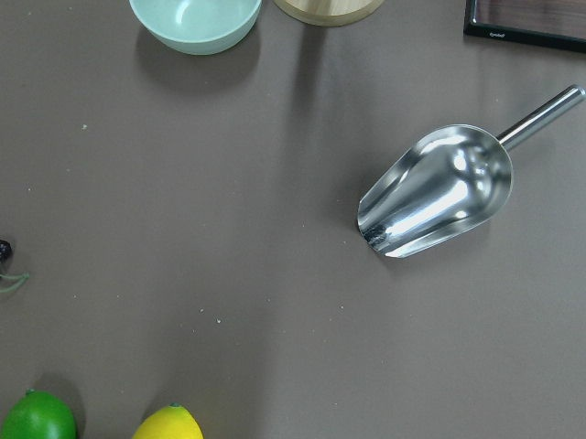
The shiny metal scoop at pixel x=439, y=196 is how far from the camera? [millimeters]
The shiny metal scoop at pixel x=439, y=196 sits about 402 mm away.
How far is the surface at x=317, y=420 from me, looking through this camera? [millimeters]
The surface at x=317, y=420 sits about 385 mm away.
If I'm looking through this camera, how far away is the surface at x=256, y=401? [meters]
It's roughly 0.388 m from the lens.
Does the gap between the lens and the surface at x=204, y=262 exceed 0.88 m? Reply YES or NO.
NO
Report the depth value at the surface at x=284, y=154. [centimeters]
Estimated at 43.7 cm.
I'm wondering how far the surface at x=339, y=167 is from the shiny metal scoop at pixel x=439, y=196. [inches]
Looks like 4.0 in.
